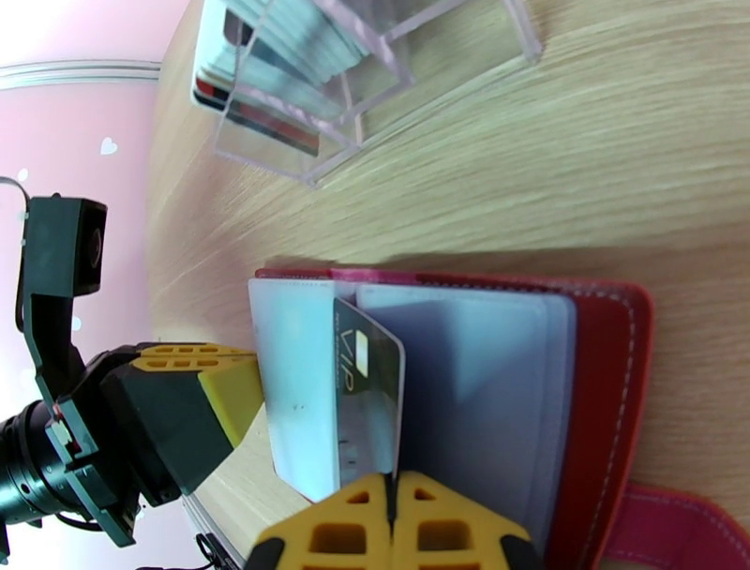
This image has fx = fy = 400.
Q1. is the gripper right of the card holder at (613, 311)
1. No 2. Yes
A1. 1. No

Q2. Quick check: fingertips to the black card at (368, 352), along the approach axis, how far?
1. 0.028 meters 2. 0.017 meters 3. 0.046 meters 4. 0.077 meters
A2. 1. 0.028 meters

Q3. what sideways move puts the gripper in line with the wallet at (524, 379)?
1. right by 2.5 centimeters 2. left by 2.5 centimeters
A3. 1. right by 2.5 centimeters

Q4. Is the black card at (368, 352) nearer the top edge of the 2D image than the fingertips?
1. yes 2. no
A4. 1. yes

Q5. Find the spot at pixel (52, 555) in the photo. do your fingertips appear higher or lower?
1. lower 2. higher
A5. 2. higher

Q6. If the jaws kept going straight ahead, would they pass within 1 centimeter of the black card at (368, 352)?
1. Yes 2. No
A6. 2. No

